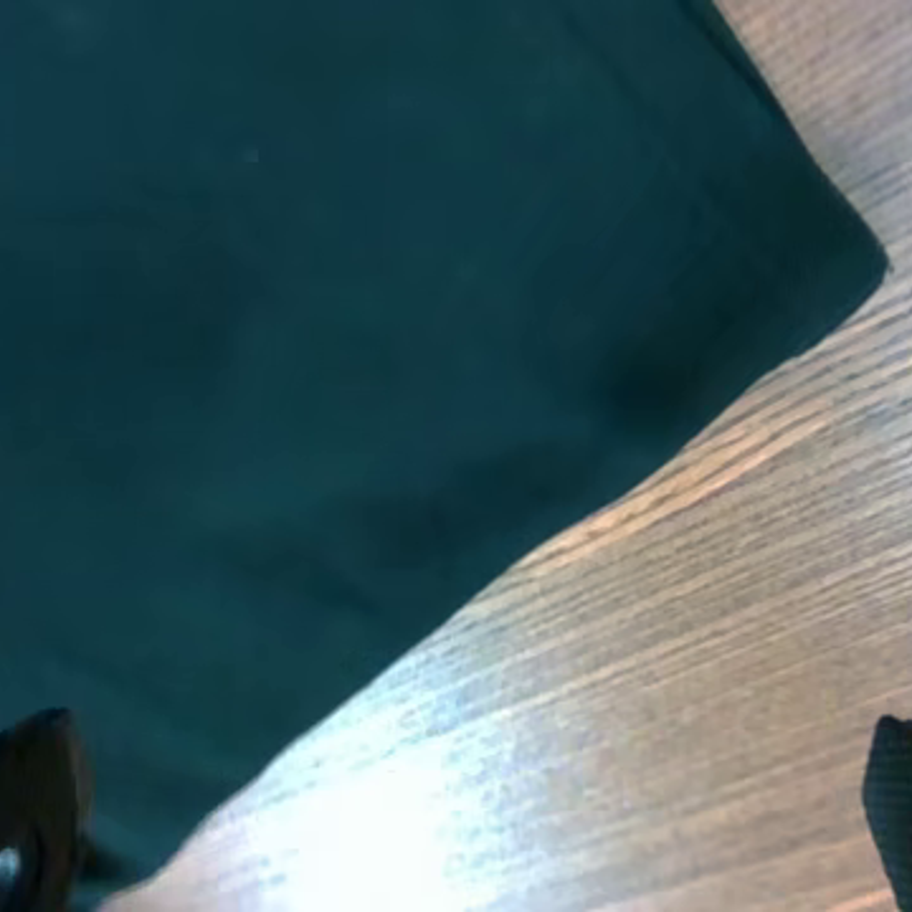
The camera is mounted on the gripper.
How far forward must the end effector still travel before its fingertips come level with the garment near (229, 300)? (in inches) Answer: 3.6 inches forward.
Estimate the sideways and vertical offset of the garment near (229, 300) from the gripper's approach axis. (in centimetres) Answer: Move 5.4 centimetres left and 3.0 centimetres up.
